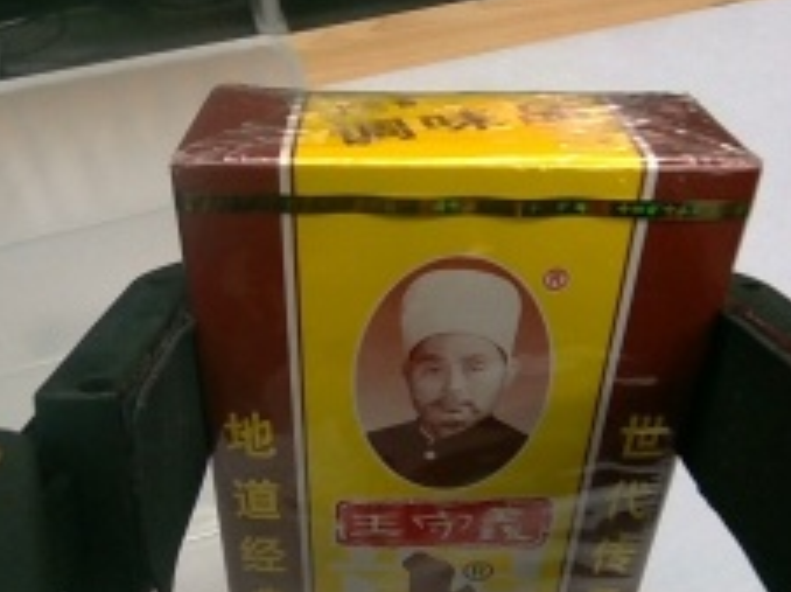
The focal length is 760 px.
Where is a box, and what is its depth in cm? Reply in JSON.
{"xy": [463, 246], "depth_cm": 7.9}
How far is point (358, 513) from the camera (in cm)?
9.5
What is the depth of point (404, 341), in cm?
8.4
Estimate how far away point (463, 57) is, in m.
0.401
